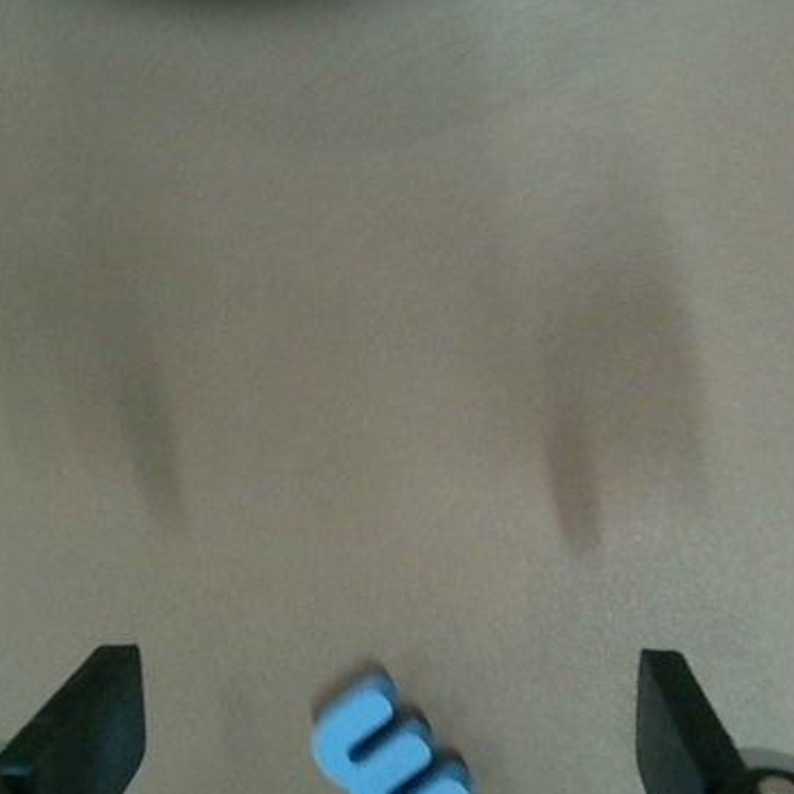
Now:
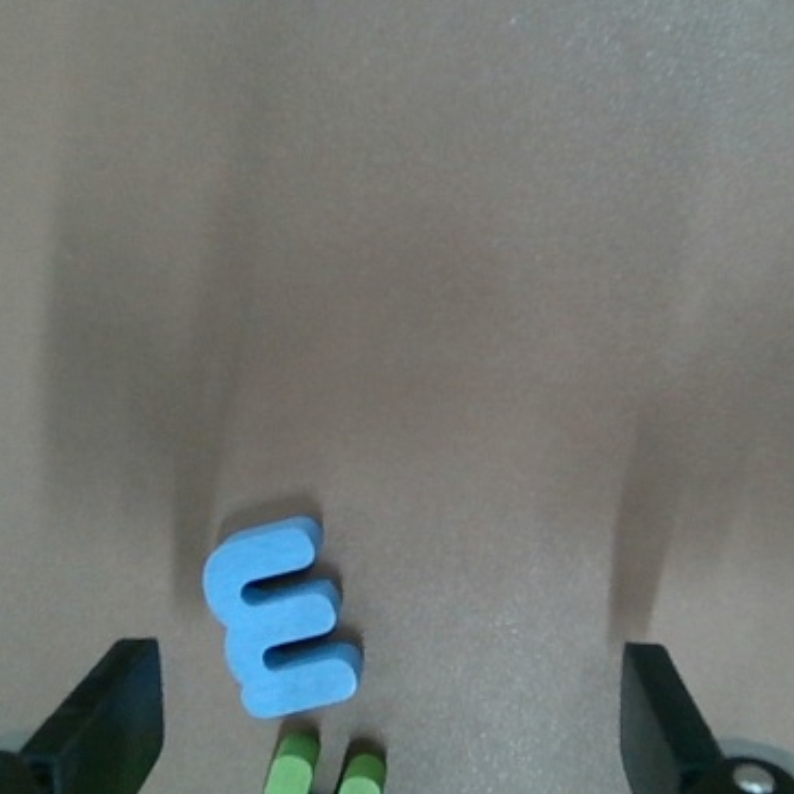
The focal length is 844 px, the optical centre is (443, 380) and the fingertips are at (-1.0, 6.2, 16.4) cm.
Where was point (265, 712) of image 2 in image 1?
out of view
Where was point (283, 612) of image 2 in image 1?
[387, 760]
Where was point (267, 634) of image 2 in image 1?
[382, 782]
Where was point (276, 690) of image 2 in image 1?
out of view
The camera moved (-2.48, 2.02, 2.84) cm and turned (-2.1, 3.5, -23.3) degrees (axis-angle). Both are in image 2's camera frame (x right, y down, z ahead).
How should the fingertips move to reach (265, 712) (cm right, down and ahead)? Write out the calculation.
Same point in image 1: out of view, so can't triangulate
Depth ~ 16.5 cm
Right of the camera = (x - centre x) * depth / focal length = (265 - 443) * 16.5 / 844 = -3.5 cm
Down from the camera = (y - centre y) * depth / focal length = (712 - 380) * 16.5 / 844 = 6.5 cm
Offset = (right, down, depth) - fingertips = (-3.5, 6.5, 16.5) - (-1.0, 6.2, 16.4) = (-2.5, 0.3, 0.1) cm
If I closed now, would that point be between the fingertips? maybe
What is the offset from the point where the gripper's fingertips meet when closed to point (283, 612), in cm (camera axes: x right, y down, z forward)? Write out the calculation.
Same point in image 1: (387, 760)
Lens distortion: small
Without the rotation = (387, 760) rotated by (2.1, -3.5, 23.3) degrees = (198, 665)
Disparity in x = 198 - 283 = -85 px
Pixels from centre = 198 - 443 = -245 px
Depth = (focal length * move right - pixels from centre * move ahead) / disparity = (844 * (-2.48) - (-245) * 2.84) / (-85) = (-2093.12 - (-695.8)) / (-85) = -1397.32 / (-85) = 16.4 cm
Right of the camera = (x - centre x) * depth / focal length = (283 - 443) * 16.4 / 844 = -3.1 cm
Down from the camera = (y - centre y) * depth / focal length = (612 - 380) * 16.4 / 844 = 4.5 cm
Offset = (right, down, depth) - fingertips = (-3.1, 4.5, 16.4) - (-1.0, 6.2, 16.4) = (-2.1, -1.7, 0.0) cm
If I closed now, would that point be between the fingertips? maybe
